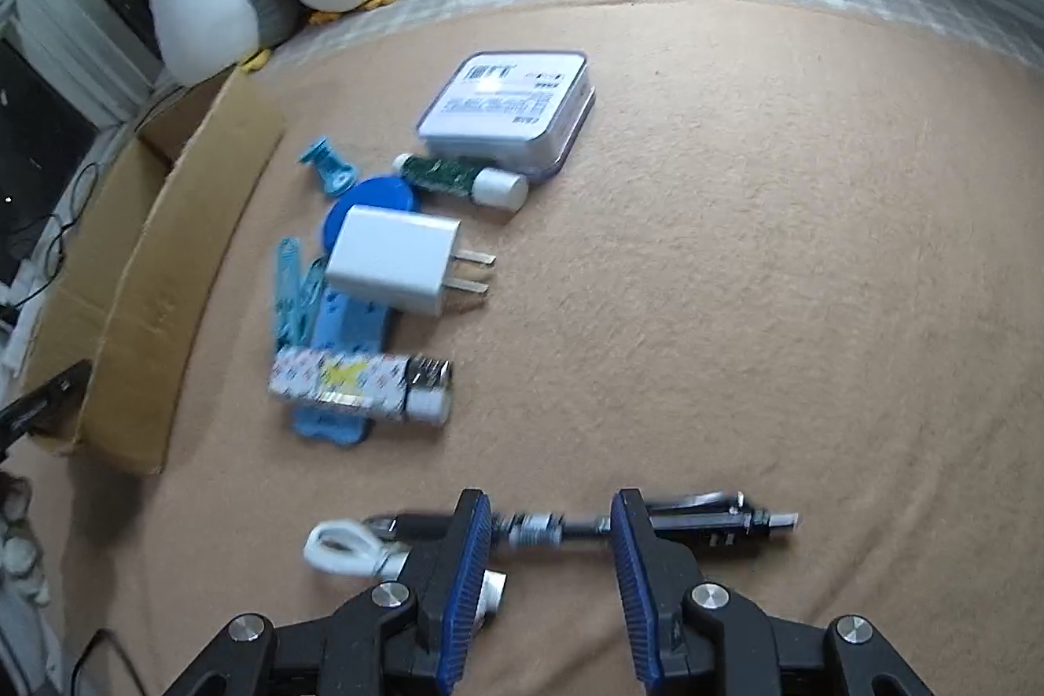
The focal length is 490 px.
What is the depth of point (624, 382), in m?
0.166
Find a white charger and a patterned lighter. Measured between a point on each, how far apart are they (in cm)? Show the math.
White charger: pixel (397, 261), depth ≈ 17.1 cm
Patterned lighter: pixel (358, 383), depth ≈ 17.1 cm
Gap in the image plane ≈ 4.8 cm
Depth gap = 17.1 - 17.1 = 0.0 cm
Distance = √(gap in the image plane² + depth gap²) = √(4.8² + 0.0²) = 4.8 cm
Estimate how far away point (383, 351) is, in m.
0.192
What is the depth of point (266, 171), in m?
0.264
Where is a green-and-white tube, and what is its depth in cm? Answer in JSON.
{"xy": [467, 182], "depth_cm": 19.5}
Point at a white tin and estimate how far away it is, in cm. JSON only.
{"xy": [508, 104], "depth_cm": 19.2}
